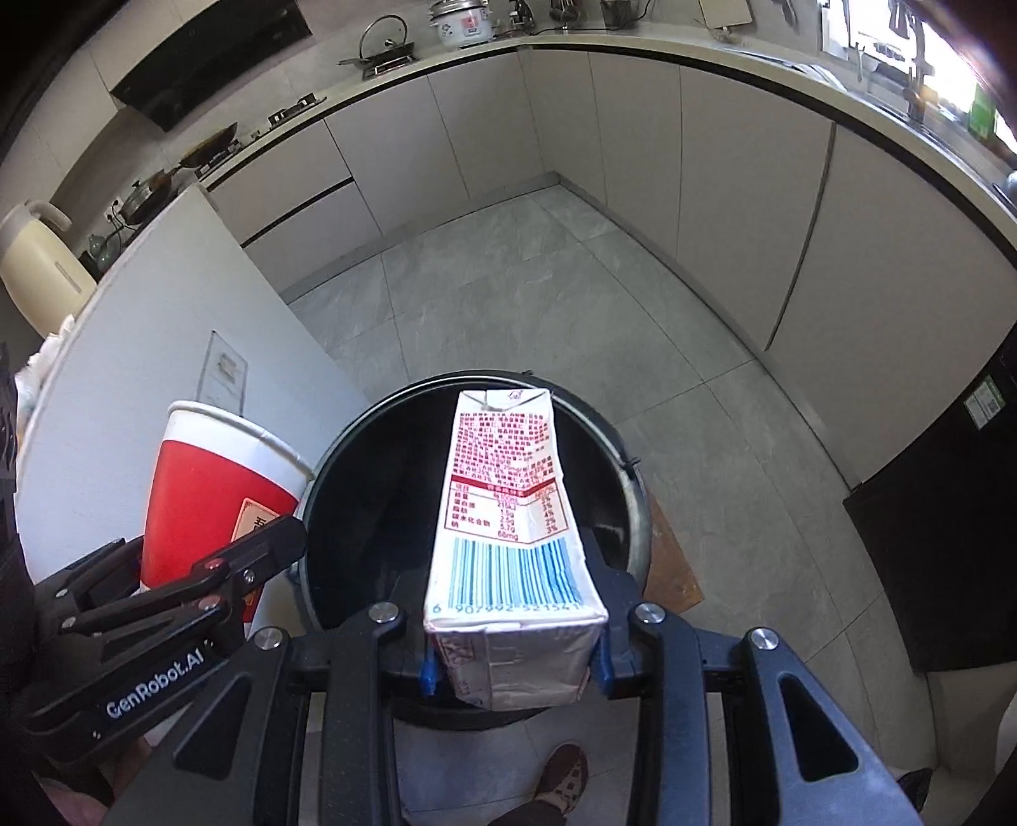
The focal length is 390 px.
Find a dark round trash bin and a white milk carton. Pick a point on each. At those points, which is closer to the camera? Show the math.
Dark round trash bin: at (368, 511), depth ≈ 30.9 cm
White milk carton: at (513, 609), depth ≈ 7.5 cm
Comparison: 7.5 < 30.9
Closer: white milk carton
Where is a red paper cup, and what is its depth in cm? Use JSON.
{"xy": [210, 506], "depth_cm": 12.5}
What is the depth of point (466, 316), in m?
1.299
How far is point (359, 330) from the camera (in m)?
1.401
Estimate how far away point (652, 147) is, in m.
0.852
